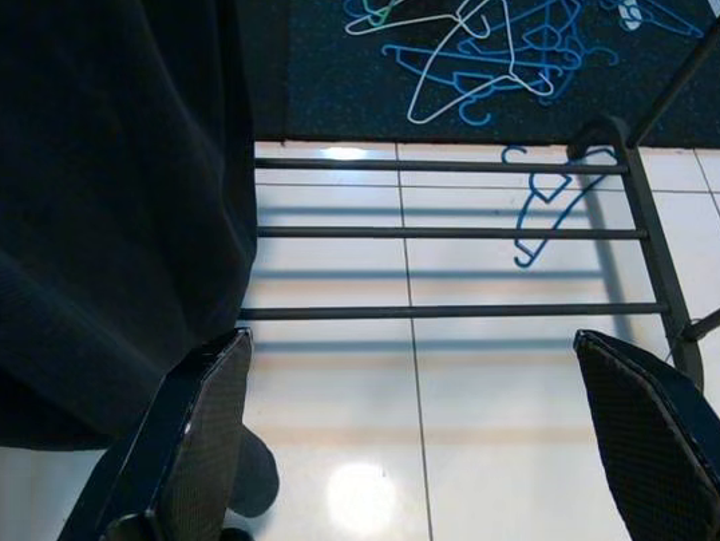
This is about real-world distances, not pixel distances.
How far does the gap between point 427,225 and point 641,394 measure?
80.9cm

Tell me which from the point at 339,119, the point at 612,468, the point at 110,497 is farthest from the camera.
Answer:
the point at 339,119

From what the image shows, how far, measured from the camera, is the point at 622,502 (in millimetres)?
91

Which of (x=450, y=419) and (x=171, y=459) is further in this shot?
(x=450, y=419)

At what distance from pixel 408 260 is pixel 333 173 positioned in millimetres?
203

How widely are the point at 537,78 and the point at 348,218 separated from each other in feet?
1.587

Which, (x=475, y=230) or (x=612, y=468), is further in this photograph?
(x=475, y=230)

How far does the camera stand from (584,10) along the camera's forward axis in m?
1.139

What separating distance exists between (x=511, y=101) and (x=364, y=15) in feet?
1.111

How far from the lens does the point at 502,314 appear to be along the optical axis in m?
0.682

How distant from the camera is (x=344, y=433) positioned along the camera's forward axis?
0.721 m

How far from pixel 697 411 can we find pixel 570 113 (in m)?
1.035

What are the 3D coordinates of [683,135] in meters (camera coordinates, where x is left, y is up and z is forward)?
(-0.610, 0.254, 1.008)

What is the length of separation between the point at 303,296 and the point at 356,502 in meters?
0.295

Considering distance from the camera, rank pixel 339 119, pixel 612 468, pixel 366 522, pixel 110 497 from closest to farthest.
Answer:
pixel 110 497 < pixel 612 468 < pixel 366 522 < pixel 339 119

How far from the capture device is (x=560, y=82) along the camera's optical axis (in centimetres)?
103.6

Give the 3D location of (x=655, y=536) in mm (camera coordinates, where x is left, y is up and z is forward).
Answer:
(-44, -40, 79)

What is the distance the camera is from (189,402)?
0.264ft

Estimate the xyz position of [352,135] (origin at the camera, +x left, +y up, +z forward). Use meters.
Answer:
(0.012, 0.234, 0.950)

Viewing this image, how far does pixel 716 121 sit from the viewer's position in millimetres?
1031

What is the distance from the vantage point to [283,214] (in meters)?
0.873

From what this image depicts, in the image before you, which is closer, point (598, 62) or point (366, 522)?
point (366, 522)

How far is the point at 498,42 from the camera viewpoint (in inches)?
42.16
